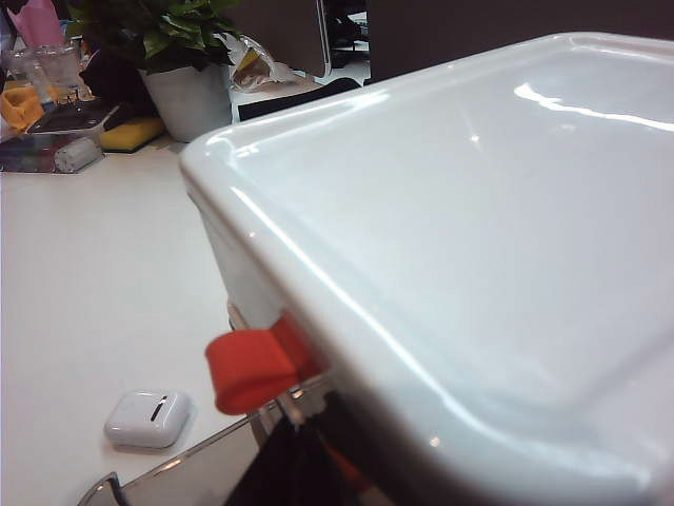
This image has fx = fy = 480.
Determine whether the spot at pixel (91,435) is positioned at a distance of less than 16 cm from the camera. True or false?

false

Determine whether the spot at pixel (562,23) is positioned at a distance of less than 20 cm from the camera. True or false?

false

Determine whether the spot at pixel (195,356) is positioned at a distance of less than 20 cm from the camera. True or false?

false

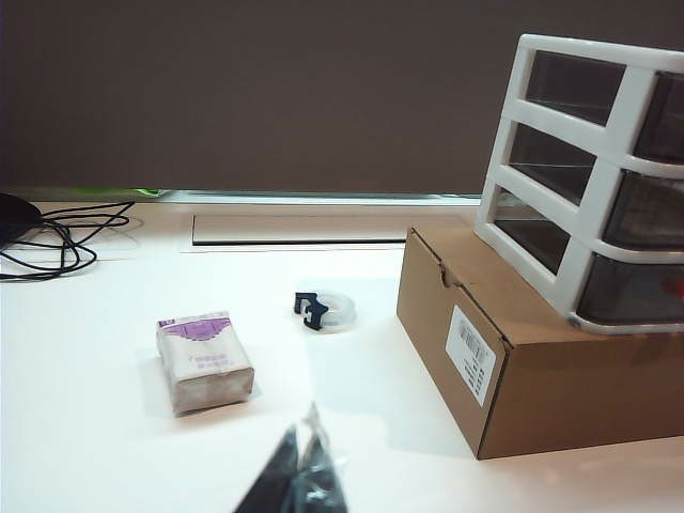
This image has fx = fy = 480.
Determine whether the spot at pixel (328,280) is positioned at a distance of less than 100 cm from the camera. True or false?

true

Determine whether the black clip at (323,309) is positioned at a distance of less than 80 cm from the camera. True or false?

true

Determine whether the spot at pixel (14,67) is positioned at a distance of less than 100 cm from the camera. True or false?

true

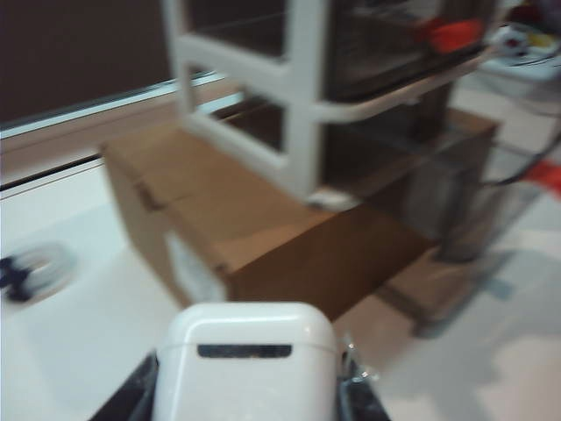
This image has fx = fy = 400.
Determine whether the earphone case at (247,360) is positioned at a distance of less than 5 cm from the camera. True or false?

false

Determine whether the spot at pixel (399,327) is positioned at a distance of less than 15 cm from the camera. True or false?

false

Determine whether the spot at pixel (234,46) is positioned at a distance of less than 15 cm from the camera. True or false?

false

